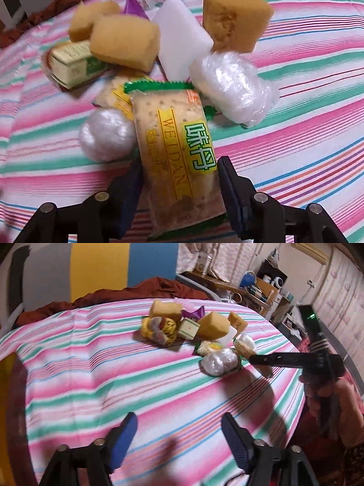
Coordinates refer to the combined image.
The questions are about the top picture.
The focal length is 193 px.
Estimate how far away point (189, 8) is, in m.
0.242
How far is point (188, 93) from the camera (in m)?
0.126
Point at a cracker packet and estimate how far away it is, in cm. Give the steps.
Location: (178, 156)
Edges: (142, 164), (214, 151)
Span in pixels = sqrt((214 - 142)^2 + (164 - 151)^2) = 73 px
True span ≈ 4.2 cm
Distance = focal length * true span / span in pixels = 193 * 4.2 / 73 = 11.1 cm
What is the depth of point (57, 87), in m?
0.218
